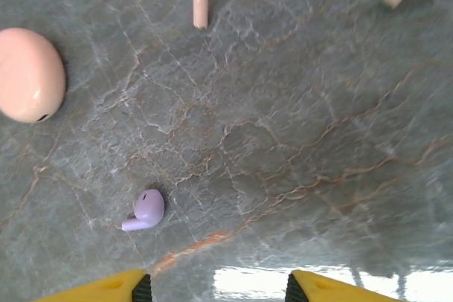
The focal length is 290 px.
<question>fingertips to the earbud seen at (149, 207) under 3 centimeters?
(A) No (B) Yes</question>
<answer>A</answer>
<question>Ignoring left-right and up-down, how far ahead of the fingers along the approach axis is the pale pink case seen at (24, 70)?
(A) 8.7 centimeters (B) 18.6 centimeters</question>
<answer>A</answer>
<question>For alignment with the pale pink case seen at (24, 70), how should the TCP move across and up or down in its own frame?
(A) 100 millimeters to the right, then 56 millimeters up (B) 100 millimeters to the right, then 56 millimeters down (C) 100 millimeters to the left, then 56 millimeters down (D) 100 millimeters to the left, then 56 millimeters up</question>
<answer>D</answer>
